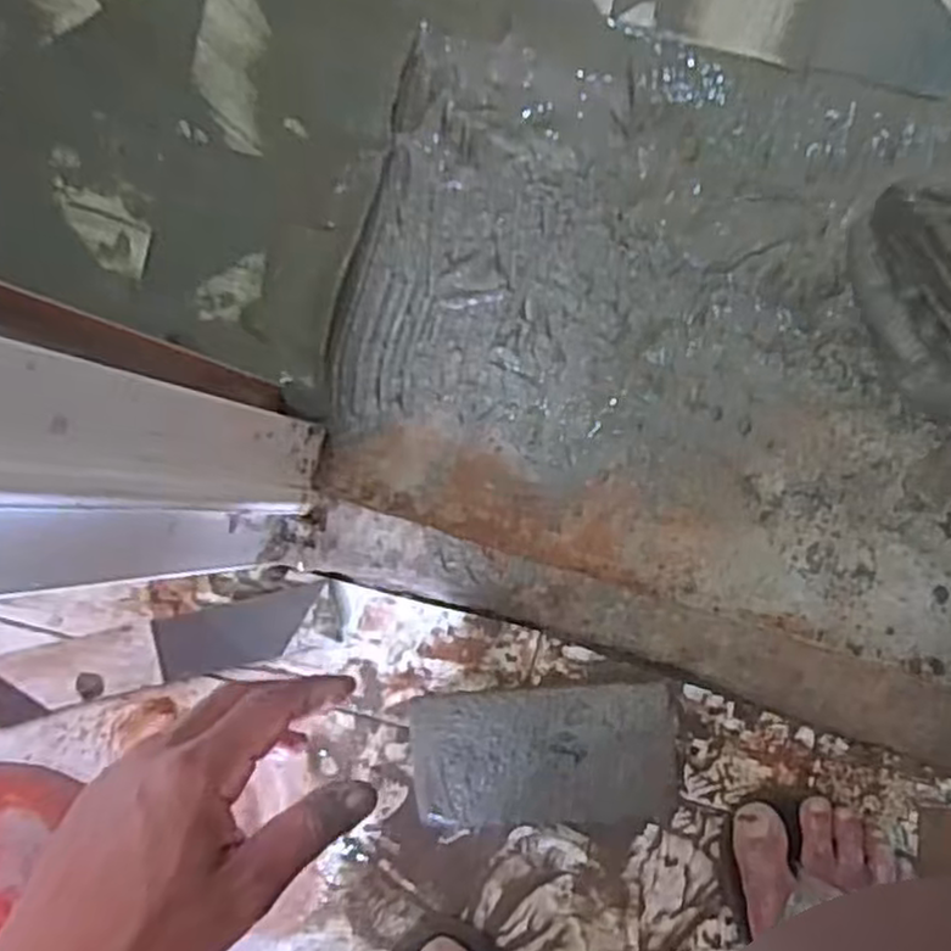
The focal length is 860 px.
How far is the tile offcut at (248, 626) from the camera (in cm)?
56.7
